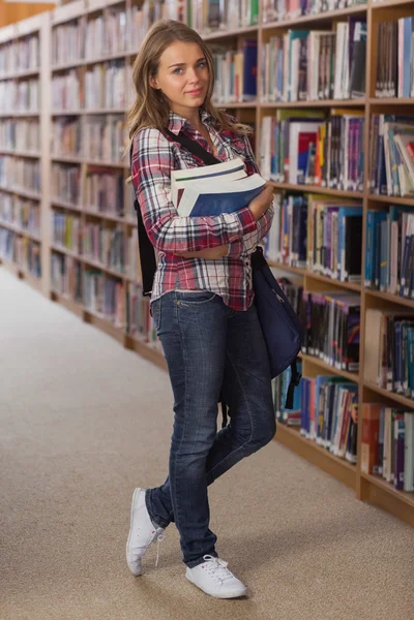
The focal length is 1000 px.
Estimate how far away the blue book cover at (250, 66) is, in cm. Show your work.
Edge pixels: (250, 40), (249, 99)
Actual size ≈ 27.4 cm
Apparent size = √((250 - 249)² + (99 - 40)²) = 59 px
Distance from the camera = focal length · actual size / apparent size = 1000 · 27.4 / 59 = 464.4 cm
